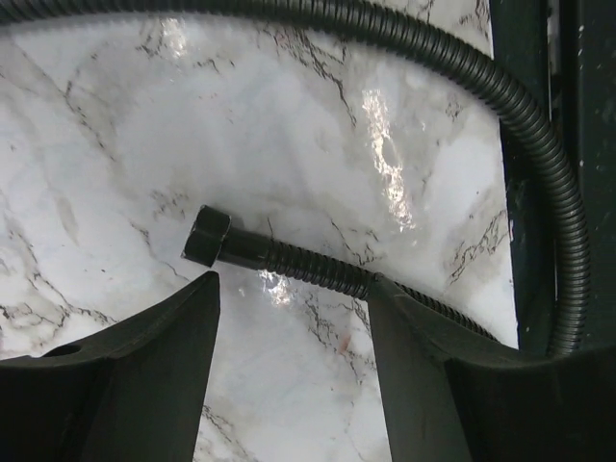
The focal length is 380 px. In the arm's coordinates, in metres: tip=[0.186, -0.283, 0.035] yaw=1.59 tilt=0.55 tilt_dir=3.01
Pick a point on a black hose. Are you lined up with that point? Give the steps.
Black hose: pixel (375, 24)
Going straight down, the gripper lands at: (293, 272)
Offset right in the picture ≈ 0.031 m
Offset up in the picture ≈ 0.093 m
Picture right, in the arm's axes = (cos(yaw), sin(yaw)) = (cos(1.59), sin(1.59)) = (-0.019, 1.000)
Picture up, in the arm's axes = (-sin(yaw), cos(yaw)) = (-1.000, -0.019)
Move = offset right * picture right + offset up * picture up = 0.031 * (-0.019, 1.000) + 0.093 * (-1.000, -0.019) = (-0.094, 0.029) m
Target = tip + move = (0.186, -0.283) + (-0.094, 0.029) = (0.092, -0.254) m
Distance to move = sqrt((-0.094)^2 + 0.029^2) = 0.098 m
Lined up (within 0.02 m)? 0.098 >= 0.02, so no
